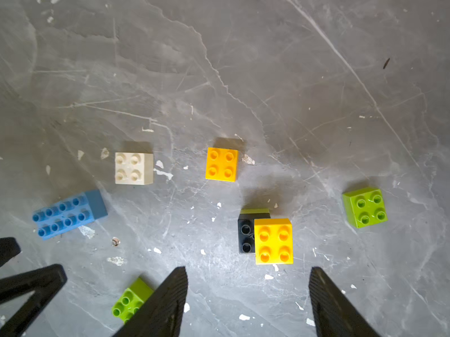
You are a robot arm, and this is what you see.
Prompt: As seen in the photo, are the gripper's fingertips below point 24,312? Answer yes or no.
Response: no

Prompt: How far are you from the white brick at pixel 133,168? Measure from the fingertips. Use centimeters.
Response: approximately 16.7 cm

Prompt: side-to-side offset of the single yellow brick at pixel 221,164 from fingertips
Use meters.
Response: left: 0.026 m

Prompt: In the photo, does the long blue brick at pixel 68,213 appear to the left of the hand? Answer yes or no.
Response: yes

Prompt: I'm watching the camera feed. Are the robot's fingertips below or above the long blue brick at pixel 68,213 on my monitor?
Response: below

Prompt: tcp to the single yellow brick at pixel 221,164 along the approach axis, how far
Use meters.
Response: approximately 0.115 m

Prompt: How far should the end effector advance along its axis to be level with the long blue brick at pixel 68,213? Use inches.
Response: approximately 3.9 in

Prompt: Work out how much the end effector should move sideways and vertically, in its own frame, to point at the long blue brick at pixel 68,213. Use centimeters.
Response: left: 19.4 cm and down: 4.4 cm

